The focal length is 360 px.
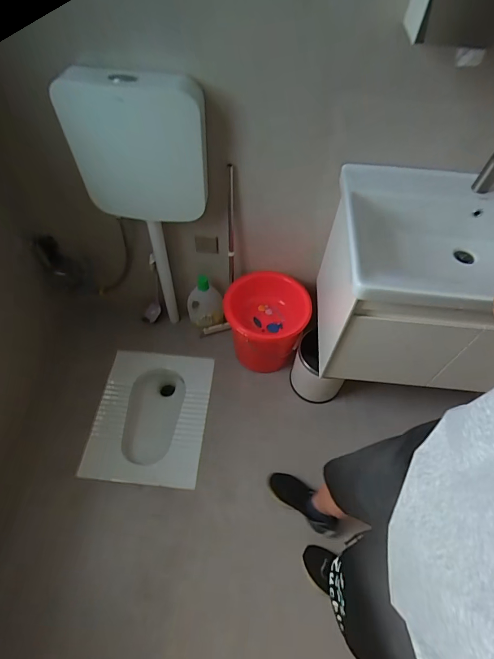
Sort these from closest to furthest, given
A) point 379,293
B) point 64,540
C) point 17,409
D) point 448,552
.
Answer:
point 448,552 → point 379,293 → point 64,540 → point 17,409

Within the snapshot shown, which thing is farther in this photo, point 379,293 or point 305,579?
point 305,579

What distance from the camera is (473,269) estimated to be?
108.5cm

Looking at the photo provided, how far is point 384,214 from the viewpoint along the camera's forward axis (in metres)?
1.067

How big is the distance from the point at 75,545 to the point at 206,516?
46.7 cm

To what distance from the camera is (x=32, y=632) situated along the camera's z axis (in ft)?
3.626

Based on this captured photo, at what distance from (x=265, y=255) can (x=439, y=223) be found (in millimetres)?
635

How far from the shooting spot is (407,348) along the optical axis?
3.813 feet

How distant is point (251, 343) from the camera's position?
1415 millimetres

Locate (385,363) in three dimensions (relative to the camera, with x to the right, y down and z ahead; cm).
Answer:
(46.9, 11.5, 121.3)

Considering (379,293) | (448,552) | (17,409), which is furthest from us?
(17,409)

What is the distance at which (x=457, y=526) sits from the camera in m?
0.361

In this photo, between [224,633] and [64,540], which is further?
[64,540]

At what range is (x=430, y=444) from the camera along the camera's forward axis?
1.652 feet

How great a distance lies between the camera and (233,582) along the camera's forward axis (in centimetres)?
121.3

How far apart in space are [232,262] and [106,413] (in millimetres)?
827

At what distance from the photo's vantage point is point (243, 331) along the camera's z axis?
133.8 centimetres

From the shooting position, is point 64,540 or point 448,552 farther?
point 64,540

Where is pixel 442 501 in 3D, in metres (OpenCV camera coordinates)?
(0.223, 0.197, 0.408)

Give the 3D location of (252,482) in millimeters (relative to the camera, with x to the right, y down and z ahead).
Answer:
(20, 602, 1411)

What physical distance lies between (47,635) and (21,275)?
4.027 feet

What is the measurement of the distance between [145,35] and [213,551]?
5.243ft

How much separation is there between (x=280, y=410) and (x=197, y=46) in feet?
4.183
